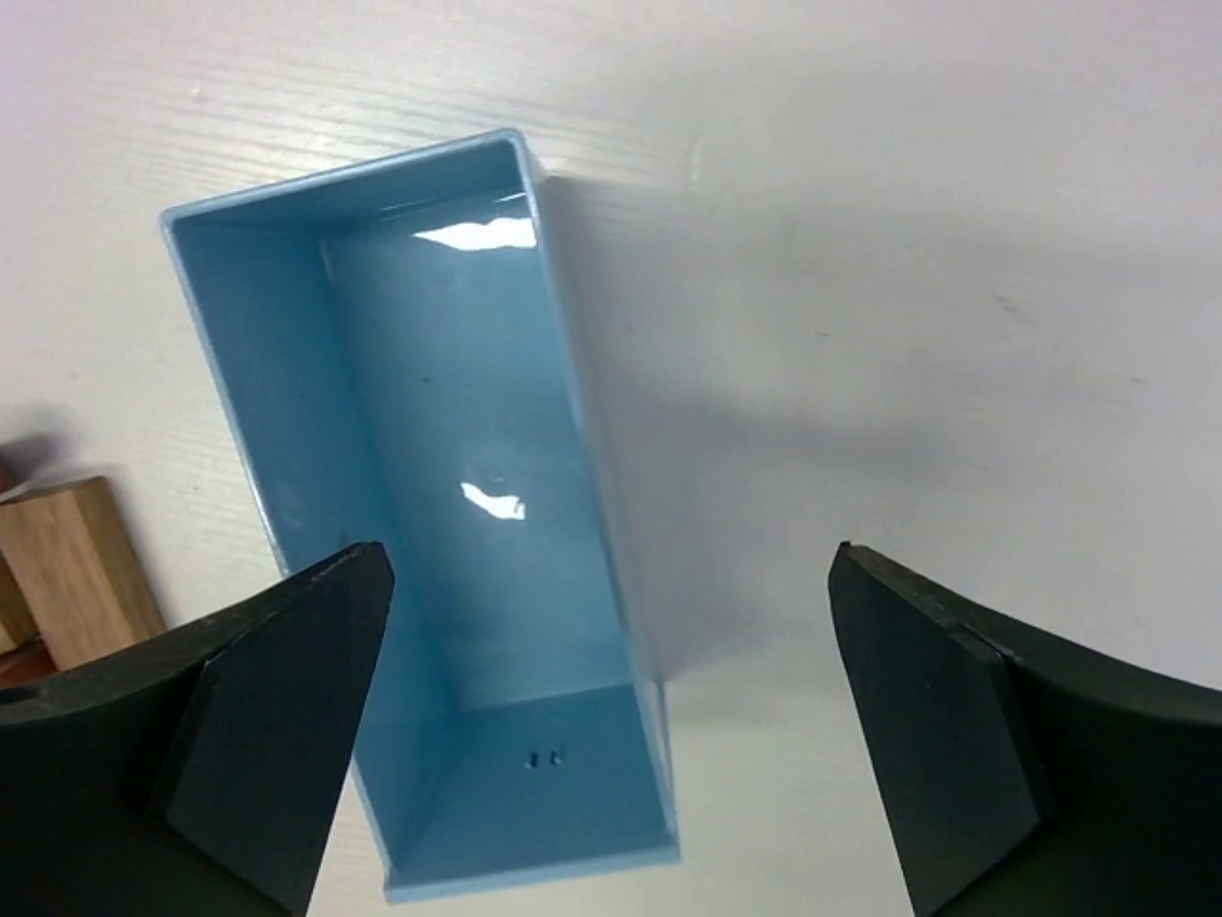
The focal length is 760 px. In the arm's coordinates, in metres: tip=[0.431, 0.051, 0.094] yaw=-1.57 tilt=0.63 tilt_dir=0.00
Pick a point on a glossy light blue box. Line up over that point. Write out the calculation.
Glossy light blue box: at (375, 300)
Spot straight below the gripper: (607, 461)
Offset right in the image ≈ -0.070 m
Offset up in the image ≈ 0.049 m
Image right, in the arm's axes = (cos(yaw), sin(yaw)) = (cos(-1.57), sin(-1.57)) = (0.001, -1.000)
Image up, in the arm's axes = (-sin(yaw), cos(yaw)) = (1.000, 0.001)
Move = offset right · image right + offset up · image up = -0.070 · (0.001, -1.000) + 0.049 · (1.000, 0.001) = (0.049, 0.070) m
New position = tip + move = (0.431, 0.051) + (0.049, 0.070) = (0.480, 0.121) m
Distance to move = √(0.049² + 0.070²) = 0.085 m
Lined up to begin with (within 0.02 m)? 0.085 ≥ 0.02, so no
